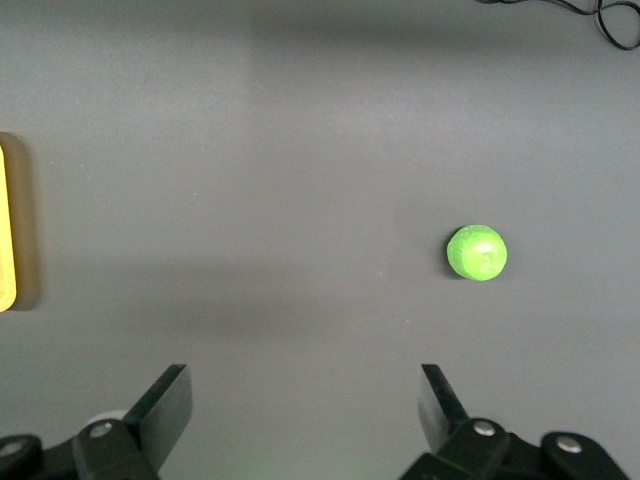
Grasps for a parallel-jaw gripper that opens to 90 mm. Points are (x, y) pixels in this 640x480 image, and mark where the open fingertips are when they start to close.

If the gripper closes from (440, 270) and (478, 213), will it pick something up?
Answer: No

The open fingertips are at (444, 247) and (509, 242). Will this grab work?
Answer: Yes

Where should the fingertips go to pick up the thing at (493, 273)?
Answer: [[457, 280], [495, 223]]

